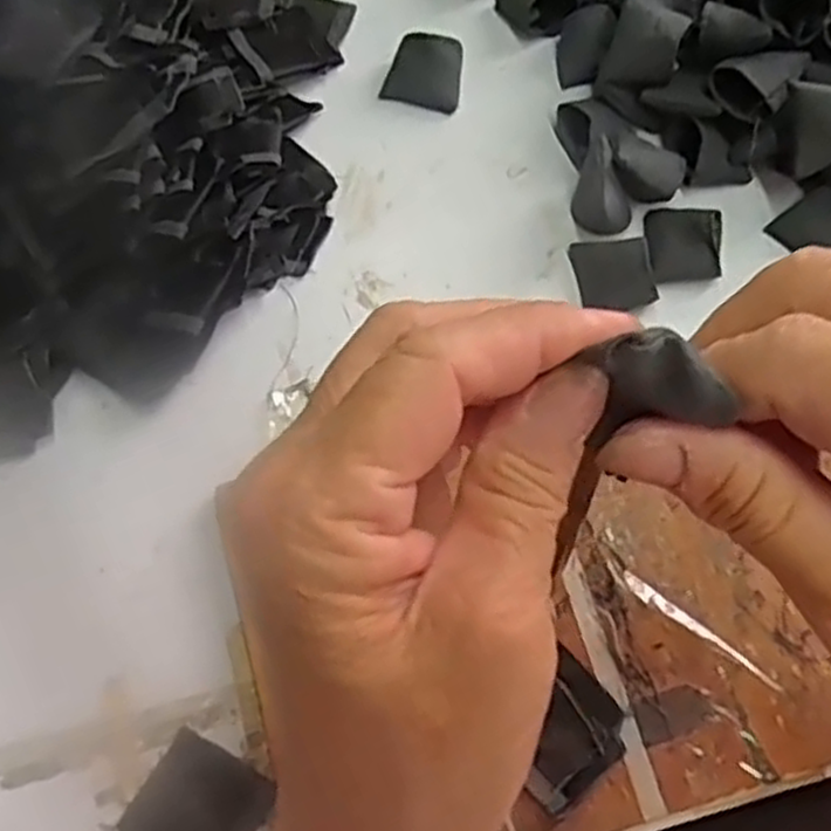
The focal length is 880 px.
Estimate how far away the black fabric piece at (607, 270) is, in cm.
42.7
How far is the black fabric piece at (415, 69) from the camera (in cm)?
47.2
